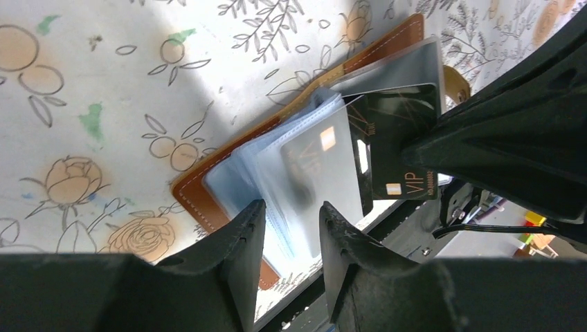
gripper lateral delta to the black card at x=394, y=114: Right 5.3 centimeters.
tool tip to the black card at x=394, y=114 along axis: 3.8 centimeters.
